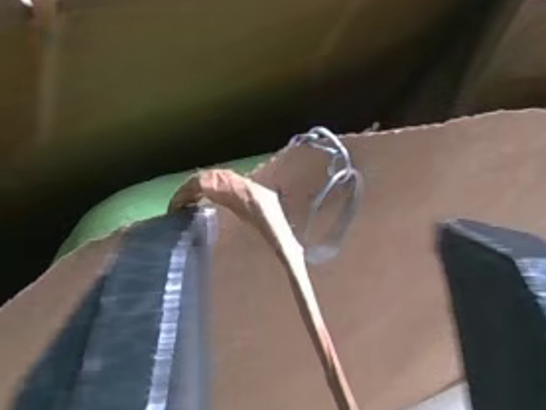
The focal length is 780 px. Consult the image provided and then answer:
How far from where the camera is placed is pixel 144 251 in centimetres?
8.2

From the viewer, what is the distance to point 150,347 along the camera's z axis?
0.07 m

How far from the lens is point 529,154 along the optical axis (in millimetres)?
149

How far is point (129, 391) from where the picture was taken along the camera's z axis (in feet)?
0.21

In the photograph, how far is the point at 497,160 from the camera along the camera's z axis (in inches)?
5.60

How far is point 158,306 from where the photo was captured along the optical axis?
0.07 metres

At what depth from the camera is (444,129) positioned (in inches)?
4.92
